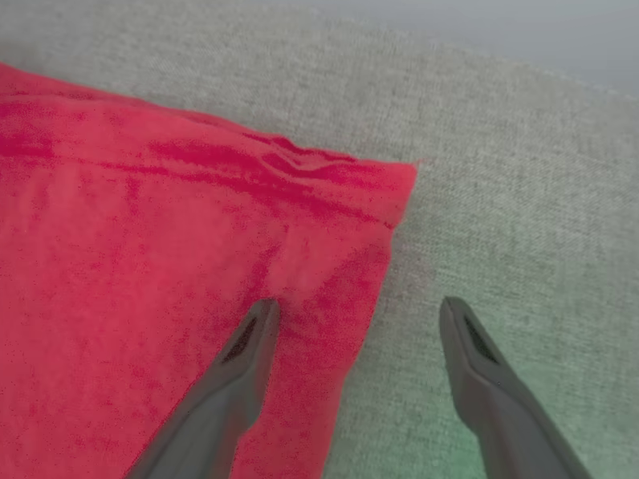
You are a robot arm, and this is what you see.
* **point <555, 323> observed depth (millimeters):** 141
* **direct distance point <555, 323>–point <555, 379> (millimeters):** 20
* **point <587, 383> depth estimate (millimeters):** 136
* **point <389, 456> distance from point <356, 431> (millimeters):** 14
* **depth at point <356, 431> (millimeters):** 134
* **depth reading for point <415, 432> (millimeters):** 134
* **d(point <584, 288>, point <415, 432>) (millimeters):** 84
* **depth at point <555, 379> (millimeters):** 136
